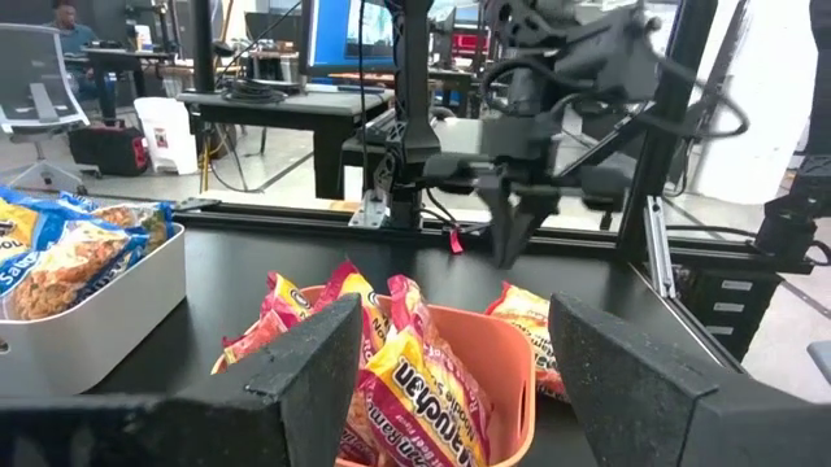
| L/R of the tray at column 513, row 376 w.r.t. gripper | right |
| the tray at column 513, row 376 distance from viewpoint | 32.8 cm |
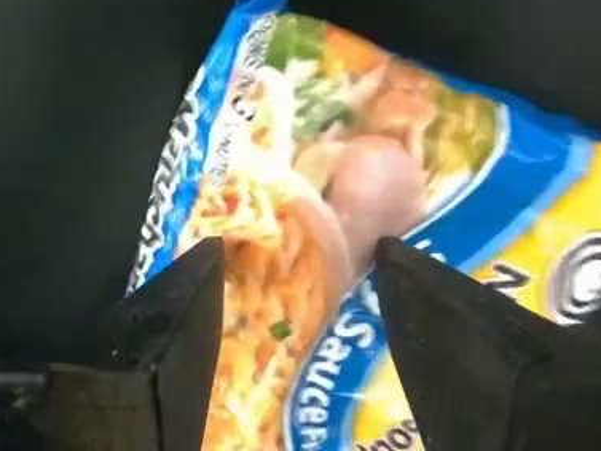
| L/R of the yellow-and-blue Maruchan packet at column 410, row 180 w.r.t. gripper | right |
| the yellow-and-blue Maruchan packet at column 410, row 180 distance from viewpoint | 10.6 cm |
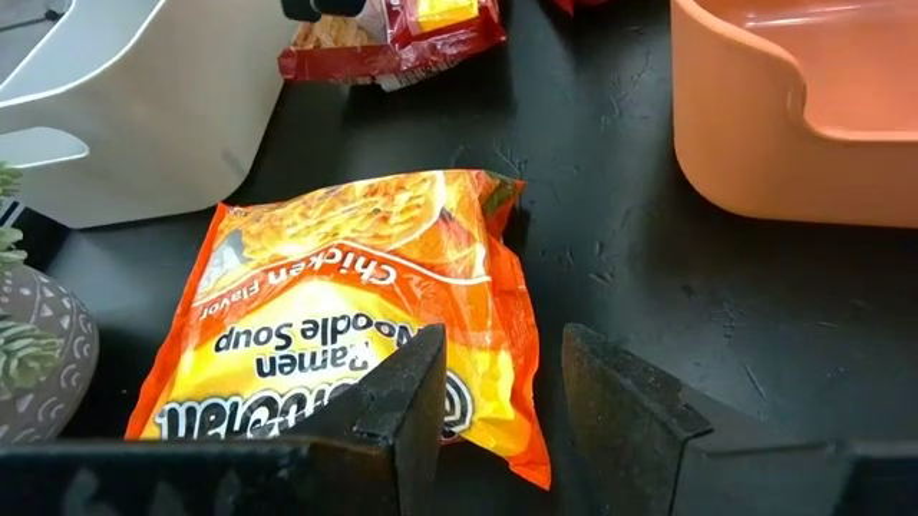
| L/R of the dark red packet at column 393, row 36 w.r.t. gripper | left |
| the dark red packet at column 393, row 36 distance from viewpoint | 22.6 cm |
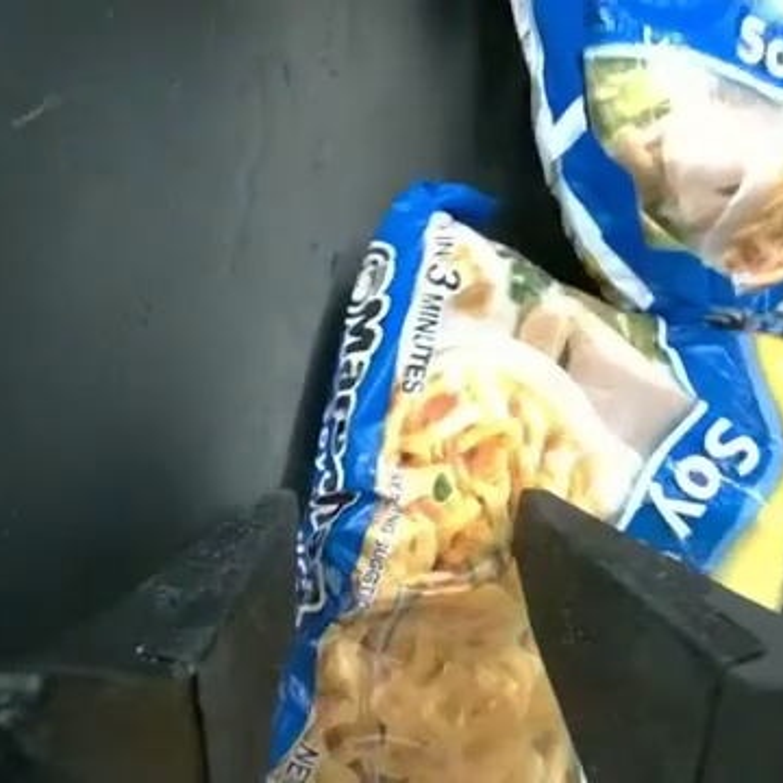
| the yellow-and-blue packet at column 392, row 470 distance from viewpoint | 11.1 cm |
